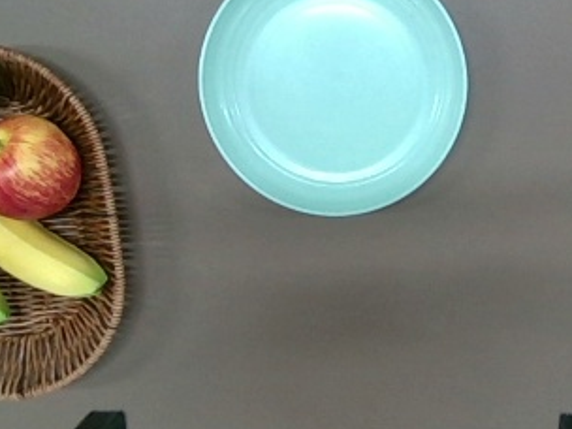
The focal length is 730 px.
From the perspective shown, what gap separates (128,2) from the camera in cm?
56.3

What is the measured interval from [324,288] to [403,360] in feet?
0.291

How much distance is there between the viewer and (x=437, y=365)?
60.0cm

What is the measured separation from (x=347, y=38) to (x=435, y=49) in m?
0.067

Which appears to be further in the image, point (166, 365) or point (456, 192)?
point (166, 365)

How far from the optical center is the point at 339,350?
0.609 m

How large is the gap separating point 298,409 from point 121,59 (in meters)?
0.317

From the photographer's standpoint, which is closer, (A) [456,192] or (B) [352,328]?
(A) [456,192]

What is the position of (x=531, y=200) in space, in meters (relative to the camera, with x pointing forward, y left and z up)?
(0.555, -0.193, 0.011)

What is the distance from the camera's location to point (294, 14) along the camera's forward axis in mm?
542

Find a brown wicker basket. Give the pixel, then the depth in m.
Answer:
(66, 343), 0.623 m

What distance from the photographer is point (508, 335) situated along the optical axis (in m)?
0.585

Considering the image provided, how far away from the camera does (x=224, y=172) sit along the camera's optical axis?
58.5 centimetres

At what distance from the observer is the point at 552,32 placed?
0.521m

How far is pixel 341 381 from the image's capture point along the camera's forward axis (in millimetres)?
616

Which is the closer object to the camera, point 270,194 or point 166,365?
point 270,194

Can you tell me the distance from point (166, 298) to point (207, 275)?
4.0 cm

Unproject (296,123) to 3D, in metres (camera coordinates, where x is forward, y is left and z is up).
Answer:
(0.561, -0.009, 0.070)
